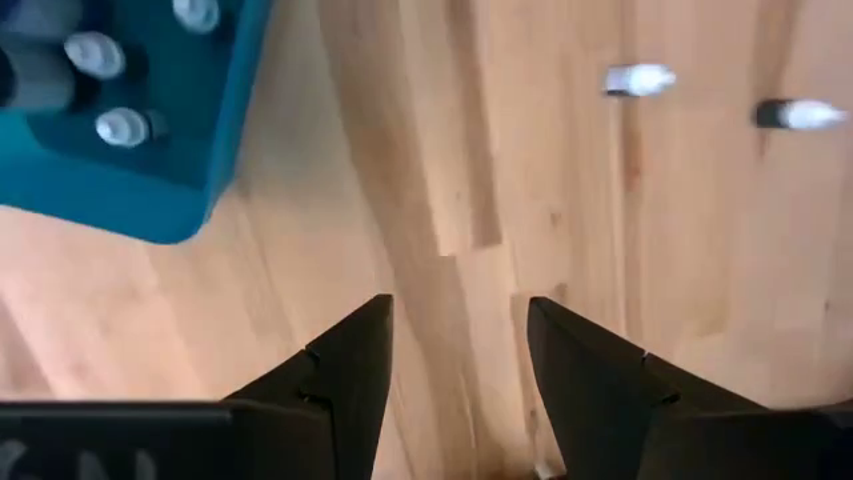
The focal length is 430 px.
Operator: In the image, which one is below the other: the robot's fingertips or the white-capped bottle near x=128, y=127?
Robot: In the image, the robot's fingertips are below the white-capped bottle near x=128, y=127.
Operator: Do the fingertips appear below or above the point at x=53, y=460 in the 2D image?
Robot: In the 2D image, the fingertips are above the point at x=53, y=460.
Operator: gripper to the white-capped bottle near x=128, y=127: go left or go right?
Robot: Going by the photo, left.
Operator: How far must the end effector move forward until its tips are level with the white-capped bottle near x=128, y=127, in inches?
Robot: 4.5 in or so.
